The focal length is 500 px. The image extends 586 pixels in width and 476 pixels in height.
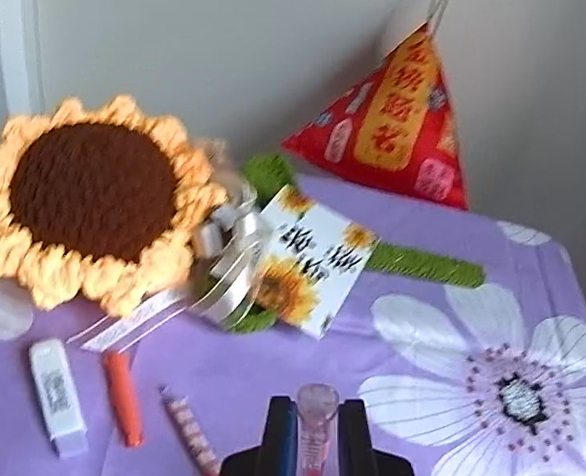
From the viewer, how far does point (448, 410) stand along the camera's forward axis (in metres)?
0.321

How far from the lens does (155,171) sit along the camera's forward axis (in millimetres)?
347

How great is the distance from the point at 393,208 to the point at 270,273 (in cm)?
16.8

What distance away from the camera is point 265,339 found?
0.336 meters

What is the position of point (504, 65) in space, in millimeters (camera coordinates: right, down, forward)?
(266, -227, 567)

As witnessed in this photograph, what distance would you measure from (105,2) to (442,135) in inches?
17.13

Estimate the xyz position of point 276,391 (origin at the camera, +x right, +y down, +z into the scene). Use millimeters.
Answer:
(-12, 99, 310)

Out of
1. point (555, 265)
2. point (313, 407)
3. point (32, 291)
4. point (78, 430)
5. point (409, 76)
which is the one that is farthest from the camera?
point (409, 76)

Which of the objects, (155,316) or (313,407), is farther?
(155,316)

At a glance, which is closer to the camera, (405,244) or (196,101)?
(405,244)

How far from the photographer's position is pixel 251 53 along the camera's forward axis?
1.927 ft

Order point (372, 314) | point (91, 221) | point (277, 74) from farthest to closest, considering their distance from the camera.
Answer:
point (277, 74)
point (372, 314)
point (91, 221)

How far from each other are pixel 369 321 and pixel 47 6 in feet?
1.839

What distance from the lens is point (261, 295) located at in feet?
1.088

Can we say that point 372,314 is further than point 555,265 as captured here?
No

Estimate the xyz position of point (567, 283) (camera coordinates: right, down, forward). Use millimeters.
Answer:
(275, 41, 442)

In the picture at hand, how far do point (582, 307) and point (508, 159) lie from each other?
1.007 ft

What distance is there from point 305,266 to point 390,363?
9.3 cm

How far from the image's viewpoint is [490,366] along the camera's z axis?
0.353 metres

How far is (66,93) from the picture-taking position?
63.4 cm

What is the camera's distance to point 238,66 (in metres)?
0.602

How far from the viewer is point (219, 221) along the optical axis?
0.344 meters

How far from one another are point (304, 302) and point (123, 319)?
0.123 metres
